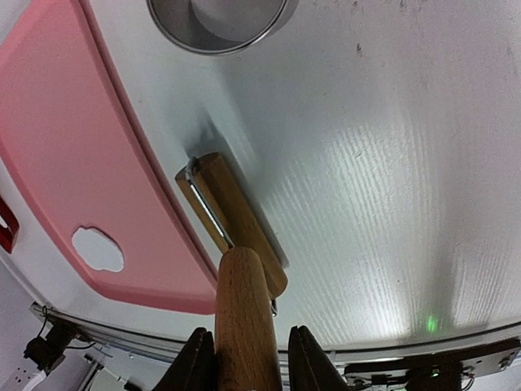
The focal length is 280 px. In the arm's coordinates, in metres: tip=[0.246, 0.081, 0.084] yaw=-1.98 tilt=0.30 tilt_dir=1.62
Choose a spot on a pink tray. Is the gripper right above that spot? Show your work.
Pink tray: at (71, 152)
Where the gripper would land: (260, 336)
Offset right in the image ≈ -0.188 m
Offset up in the image ≈ 0.014 m
Image right, in the arm's axes = (cos(yaw), sin(yaw)) = (cos(-1.98), sin(-1.98)) = (-0.398, -0.917)
Image up, in the arm's axes = (-sin(yaw), cos(yaw)) = (0.917, -0.398)
Move = offset right · image right + offset up · image up = -0.188 · (-0.398, -0.917) + 0.014 · (0.917, -0.398) = (0.088, 0.167) m
Target = tip + move = (0.246, 0.081) + (0.088, 0.167) = (0.334, 0.248) m
Distance to move = √(0.088² + 0.167²) = 0.189 m
Lined up (within 0.02 m)? 0.189 ≥ 0.02, so no
